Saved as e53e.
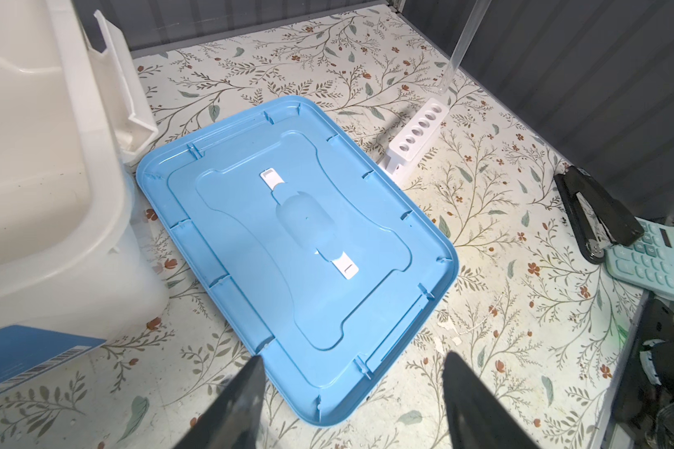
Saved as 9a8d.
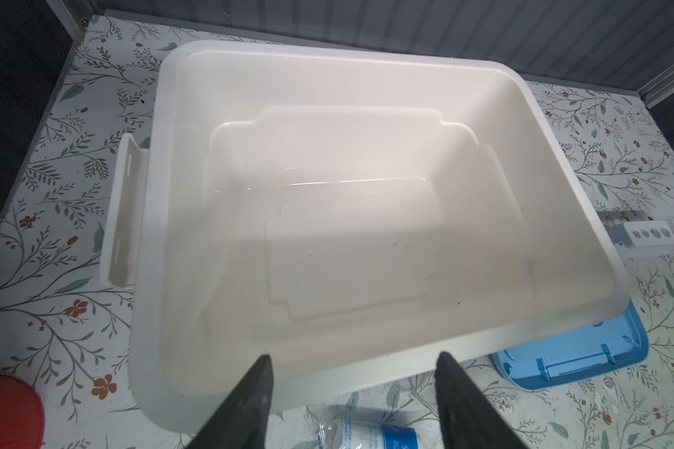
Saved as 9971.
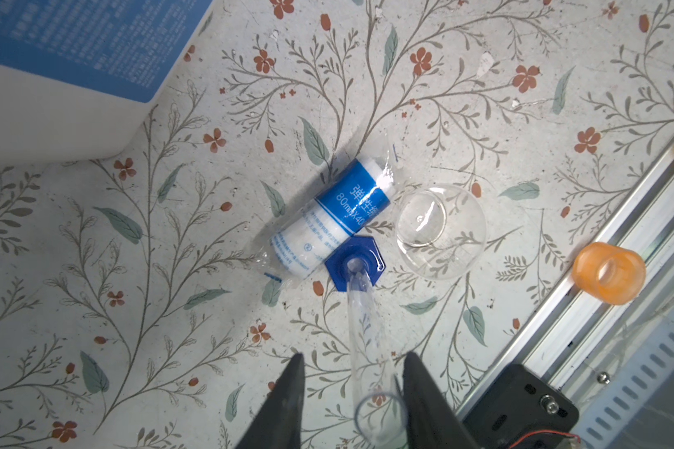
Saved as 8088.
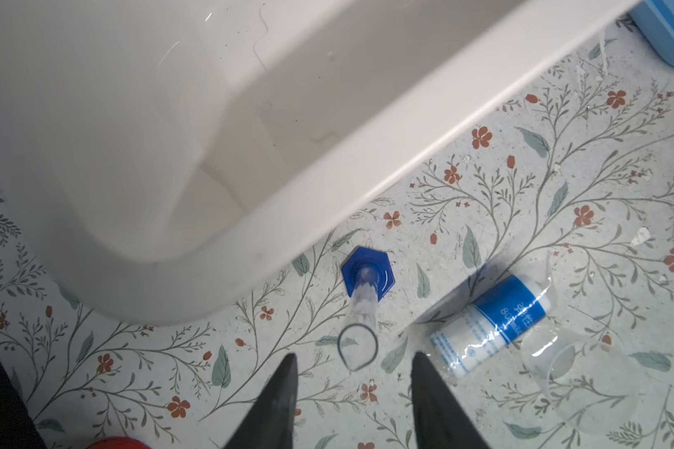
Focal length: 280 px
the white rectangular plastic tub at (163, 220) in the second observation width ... 23.8 centimeters
